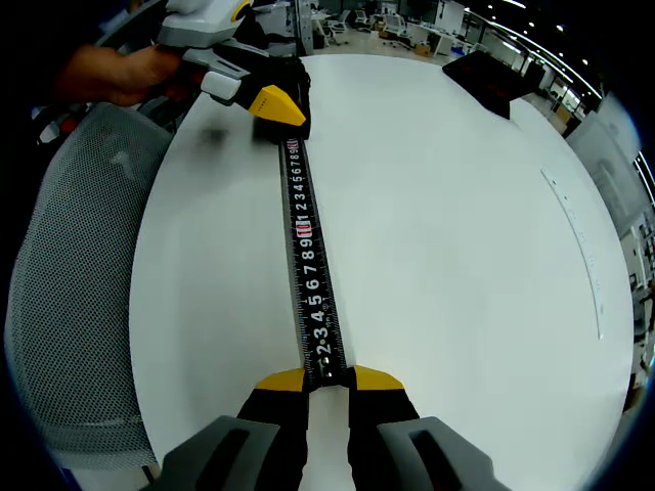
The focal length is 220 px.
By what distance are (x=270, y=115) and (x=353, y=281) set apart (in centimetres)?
15.6

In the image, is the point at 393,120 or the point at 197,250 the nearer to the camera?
the point at 197,250

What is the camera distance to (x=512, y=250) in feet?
0.484

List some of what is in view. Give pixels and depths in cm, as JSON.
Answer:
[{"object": "narrow dark blade", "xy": [307, 255], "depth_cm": 13.1}]

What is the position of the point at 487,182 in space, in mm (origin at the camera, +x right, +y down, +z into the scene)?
(167, -83, 174)

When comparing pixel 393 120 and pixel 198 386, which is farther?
pixel 393 120

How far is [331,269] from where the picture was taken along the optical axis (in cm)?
14.8

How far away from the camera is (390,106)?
0.219 meters

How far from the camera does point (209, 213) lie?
0.171 metres

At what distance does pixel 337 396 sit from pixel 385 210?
140 mm

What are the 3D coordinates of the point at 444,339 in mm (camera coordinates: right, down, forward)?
(79, 54, 127)

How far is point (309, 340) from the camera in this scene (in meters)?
0.111

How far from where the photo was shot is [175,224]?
16.9 cm

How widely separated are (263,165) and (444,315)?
0.668 feet

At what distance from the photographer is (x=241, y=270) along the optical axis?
0.150 meters

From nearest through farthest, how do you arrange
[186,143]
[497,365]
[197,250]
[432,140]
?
[497,365] → [197,250] → [432,140] → [186,143]

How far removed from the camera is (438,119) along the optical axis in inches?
8.31

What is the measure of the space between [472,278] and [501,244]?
0.054m
